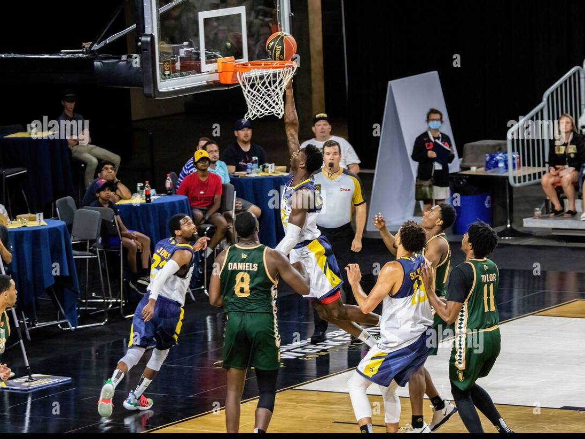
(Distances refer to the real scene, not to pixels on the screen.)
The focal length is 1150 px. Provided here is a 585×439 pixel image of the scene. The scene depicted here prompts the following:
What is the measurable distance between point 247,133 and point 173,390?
605 cm

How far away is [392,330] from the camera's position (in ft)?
24.5

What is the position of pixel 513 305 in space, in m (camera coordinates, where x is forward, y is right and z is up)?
(12.43, 2.39, -0.93)

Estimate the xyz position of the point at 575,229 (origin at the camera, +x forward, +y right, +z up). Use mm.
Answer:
(15625, 3851, -138)

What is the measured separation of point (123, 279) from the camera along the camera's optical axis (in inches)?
510

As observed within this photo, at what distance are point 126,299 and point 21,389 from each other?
3.39 meters

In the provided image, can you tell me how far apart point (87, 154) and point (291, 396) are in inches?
331

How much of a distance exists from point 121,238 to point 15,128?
4.94m

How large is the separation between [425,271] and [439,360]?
2.93 meters

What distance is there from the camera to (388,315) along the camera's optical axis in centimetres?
748

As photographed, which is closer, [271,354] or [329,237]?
[271,354]

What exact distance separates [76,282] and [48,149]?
4826 mm

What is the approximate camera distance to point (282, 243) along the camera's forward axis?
9.69 m

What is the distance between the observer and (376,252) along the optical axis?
15.6 metres

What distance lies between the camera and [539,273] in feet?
45.8

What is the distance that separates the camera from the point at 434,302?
7.39m

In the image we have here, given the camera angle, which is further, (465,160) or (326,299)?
(465,160)

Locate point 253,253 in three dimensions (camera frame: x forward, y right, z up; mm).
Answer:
(7578, -257, -222)

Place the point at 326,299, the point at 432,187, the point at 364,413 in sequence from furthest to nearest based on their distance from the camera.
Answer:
the point at 432,187, the point at 326,299, the point at 364,413

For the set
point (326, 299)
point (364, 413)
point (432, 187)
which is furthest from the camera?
point (432, 187)

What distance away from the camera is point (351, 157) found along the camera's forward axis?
1516cm

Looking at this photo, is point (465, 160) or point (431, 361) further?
point (465, 160)

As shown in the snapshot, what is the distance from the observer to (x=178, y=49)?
32.2 feet
